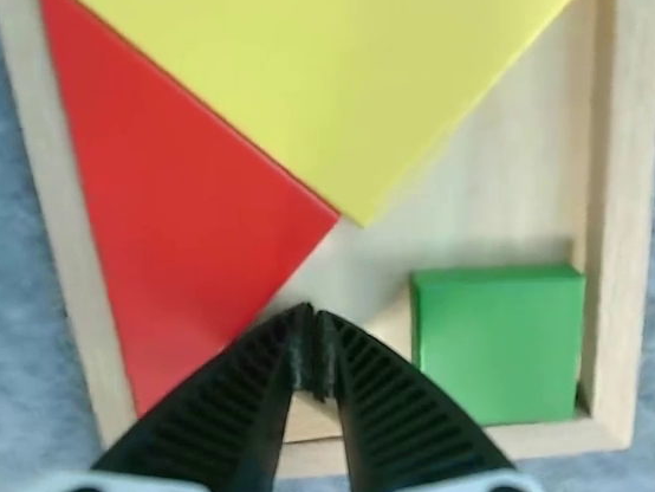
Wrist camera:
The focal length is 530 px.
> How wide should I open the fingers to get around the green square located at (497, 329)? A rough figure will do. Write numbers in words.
Four centimetres.
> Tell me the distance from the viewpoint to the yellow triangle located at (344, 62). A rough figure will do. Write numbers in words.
Ten centimetres.
